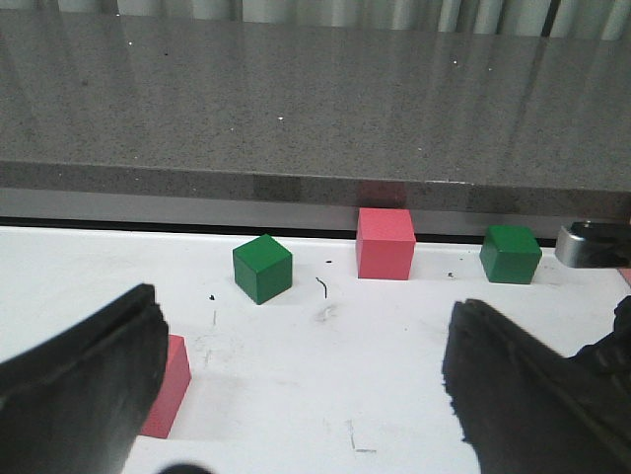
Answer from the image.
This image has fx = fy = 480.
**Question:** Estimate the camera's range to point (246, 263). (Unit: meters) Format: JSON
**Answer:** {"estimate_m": 0.508}

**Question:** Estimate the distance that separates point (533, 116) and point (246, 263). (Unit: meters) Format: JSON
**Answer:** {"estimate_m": 0.491}

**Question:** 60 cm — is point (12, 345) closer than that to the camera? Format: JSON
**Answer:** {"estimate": true}

